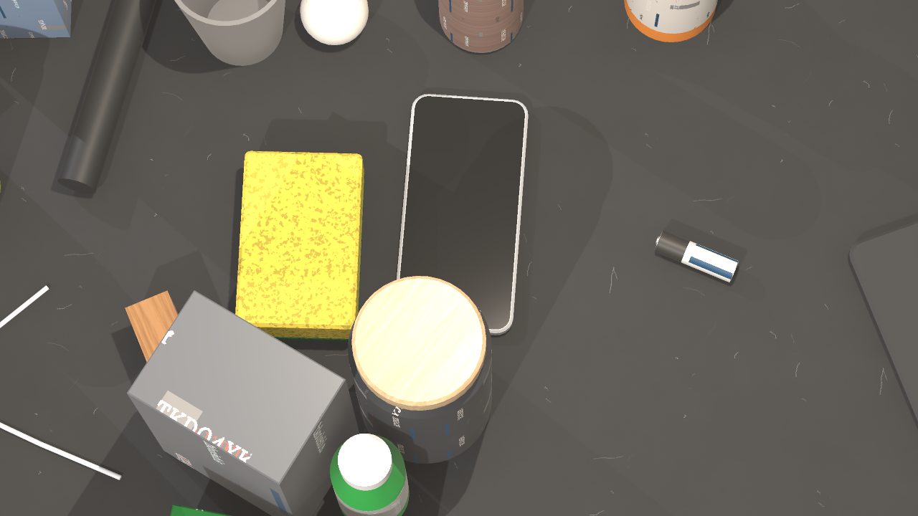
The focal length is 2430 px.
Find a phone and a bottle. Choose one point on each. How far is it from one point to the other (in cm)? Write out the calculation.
Phone: at (465, 198), depth: about 149.5 cm
Bottle: at (369, 477), depth: about 135.1 cm
Difference in the image plane: about 16.8 cm
Depth difference = 149.5 - 135.1 = 14.4 cm
Total distance = sqrt(difference in the image plane^2 + depth difference^2) = sqrt(16.8^2 + 14.4^2) = 22.1 cm
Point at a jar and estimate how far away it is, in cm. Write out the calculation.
Location: (422, 368)
Edges: (351, 369), (491, 369)
Apparent span = 491 - 351 = 140 px
True span: about 7.7 cm
Depth = focal length * true span / apparent span = 2430 * 7.7 / 140 = 133.7 cm
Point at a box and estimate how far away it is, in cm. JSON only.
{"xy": [244, 408], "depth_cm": 130.8}
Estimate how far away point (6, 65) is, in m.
1.532
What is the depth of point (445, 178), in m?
1.499
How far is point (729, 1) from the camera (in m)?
1.538
